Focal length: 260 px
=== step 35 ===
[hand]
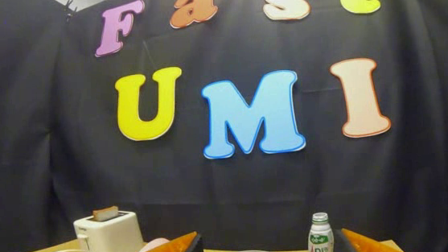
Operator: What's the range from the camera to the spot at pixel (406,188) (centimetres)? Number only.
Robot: 67.5
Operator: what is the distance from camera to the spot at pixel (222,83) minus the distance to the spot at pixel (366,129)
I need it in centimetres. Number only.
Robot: 21.4
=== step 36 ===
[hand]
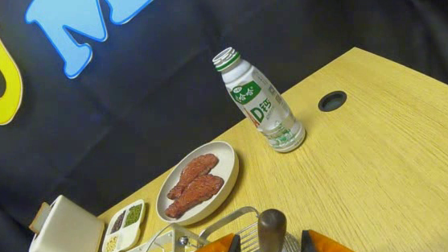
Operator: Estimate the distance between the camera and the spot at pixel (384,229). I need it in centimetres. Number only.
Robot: 19.4
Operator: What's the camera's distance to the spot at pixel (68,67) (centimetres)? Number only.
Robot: 59.5
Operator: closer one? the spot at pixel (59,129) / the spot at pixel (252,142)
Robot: spot at pixel (252,142)
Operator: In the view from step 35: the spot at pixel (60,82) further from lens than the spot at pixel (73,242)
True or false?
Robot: True
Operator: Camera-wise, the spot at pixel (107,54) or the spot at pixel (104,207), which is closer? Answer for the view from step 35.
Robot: spot at pixel (104,207)
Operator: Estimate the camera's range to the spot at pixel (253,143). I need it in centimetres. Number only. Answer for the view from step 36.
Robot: 48.9
